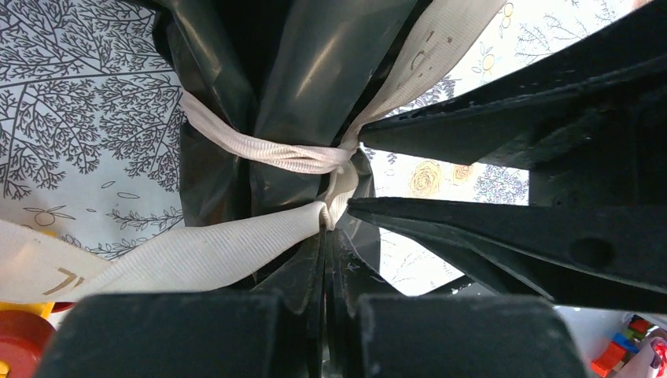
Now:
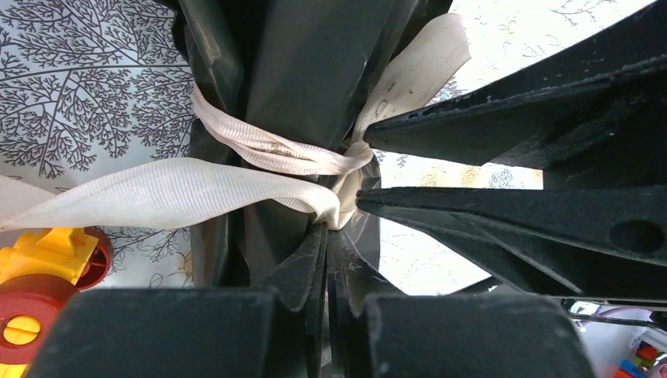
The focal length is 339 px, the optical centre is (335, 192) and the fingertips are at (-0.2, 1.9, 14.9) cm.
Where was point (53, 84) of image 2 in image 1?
[9, 100]
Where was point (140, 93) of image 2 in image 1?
[107, 104]
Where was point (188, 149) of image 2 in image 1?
[166, 158]
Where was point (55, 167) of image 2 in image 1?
[20, 187]
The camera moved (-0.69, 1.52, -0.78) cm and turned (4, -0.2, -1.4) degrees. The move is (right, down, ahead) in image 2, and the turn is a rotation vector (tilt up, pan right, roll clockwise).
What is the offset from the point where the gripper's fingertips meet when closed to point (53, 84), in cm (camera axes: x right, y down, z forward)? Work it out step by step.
Match in image 1: (9, 100)
Lens distortion: small
Corrected for the turn = (9, 100) rotated by (-4, 0.2, 1.4) degrees = (19, 118)
Parallax in x = 19 - 53 = -34 px
Pixels from centre = 19 - 335 = -316 px
Depth = (focal length · move right - pixels from centre · move ahead) / parallax = (339 · (-0.69) - (-316) · (-0.78)) / (-34) = (-233.91 - 246.48) / (-34) = -480.39 / (-34) = 14.1 cm
Right of the camera ≈ -11.9 cm
Down from the camera ≈ -4.5 cm
Offset = (right, down, depth) - fingertips = (-11.9, -4.5, 14.1) - (-0.2, 1.9, 14.9) = (-11.7, -6.4, -0.8) cm
Between the fingers? no
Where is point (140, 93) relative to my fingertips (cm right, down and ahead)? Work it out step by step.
Match in image 1: (107, 104)
Lens distortion: small
Corrected for the turn = (107, 104) rotated by (-4, 0.2, 1.4) degrees = (114, 124)
Parallax in y = 124 - 93 = 31 px
Pixels from centre = 124 - 192 = -68 px
Depth = (focal length · move down - pixels from centre · move ahead) / parallax = (339 · 1.52 - (-68) · (-0.78)) / 31 = (515.28 - 53.04) / 31 = 462.24 / 31 = 14.9 cm
Right of the camera = (x - centre x) · depth / focal length = (140 - 335) · 14.9 / 339 = -8.6 cm
Down from the camera = (y - centre y) · depth / focal length = (93 - 192) · 14.9 / 339 = -4.4 cm
Offset = (right, down, depth) - fingertips = (-8.6, -4.4, 14.9) - (-0.2, 1.9, 14.9) = (-8.4, -6.3, 0.0) cm
Between the fingers? no
